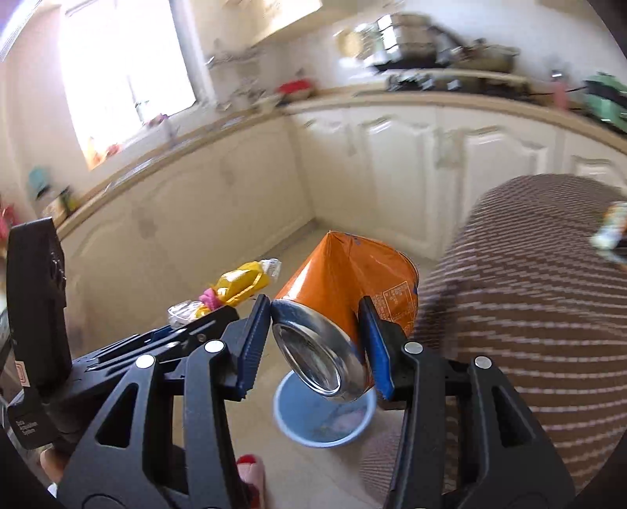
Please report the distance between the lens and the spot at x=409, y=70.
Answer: Maybe 73.3 cm.
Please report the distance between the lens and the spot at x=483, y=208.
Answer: Maybe 22.5 cm.
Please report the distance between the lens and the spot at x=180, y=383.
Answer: Maybe 6.3 cm.
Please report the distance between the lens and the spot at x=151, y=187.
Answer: Maybe 81.2 cm.
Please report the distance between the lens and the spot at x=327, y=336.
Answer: Maybe 10.2 cm.
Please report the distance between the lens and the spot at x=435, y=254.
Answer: Maybe 96.9 cm.
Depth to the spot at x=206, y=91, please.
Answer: Roughly 131.6 cm from the viewpoint.
